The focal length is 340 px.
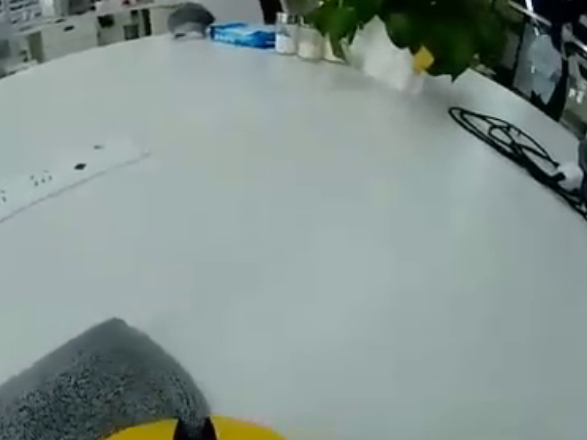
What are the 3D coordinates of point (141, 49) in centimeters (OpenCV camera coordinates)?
(-29.0, -37.2, 58.9)

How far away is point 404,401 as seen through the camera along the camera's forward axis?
0.139 meters

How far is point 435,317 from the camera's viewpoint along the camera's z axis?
0.601ft

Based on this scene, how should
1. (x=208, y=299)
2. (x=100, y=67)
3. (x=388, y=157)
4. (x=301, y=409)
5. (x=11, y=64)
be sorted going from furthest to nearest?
(x=11, y=64) → (x=100, y=67) → (x=388, y=157) → (x=208, y=299) → (x=301, y=409)

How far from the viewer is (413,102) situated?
0.514 m

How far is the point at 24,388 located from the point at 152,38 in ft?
2.699

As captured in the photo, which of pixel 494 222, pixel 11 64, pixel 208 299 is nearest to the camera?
pixel 208 299

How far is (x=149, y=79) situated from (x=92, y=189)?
11.01 inches

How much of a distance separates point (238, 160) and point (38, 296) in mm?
184

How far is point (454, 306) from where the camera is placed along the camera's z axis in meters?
0.193

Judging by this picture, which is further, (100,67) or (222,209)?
(100,67)

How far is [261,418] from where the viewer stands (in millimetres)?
122

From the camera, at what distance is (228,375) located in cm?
13.5

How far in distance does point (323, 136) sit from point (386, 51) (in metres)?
0.307

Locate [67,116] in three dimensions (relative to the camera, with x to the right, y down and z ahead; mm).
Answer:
(-259, -136, 321)

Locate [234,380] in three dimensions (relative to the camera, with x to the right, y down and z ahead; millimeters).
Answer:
(-24, 70, 134)

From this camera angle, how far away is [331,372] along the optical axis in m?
0.146

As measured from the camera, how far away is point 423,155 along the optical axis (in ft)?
1.144

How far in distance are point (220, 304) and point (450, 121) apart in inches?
19.00

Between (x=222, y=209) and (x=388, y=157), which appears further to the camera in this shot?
(x=388, y=157)

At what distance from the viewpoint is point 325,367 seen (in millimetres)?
147

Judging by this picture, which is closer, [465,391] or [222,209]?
[465,391]

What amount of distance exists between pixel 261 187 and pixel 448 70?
15.04 inches
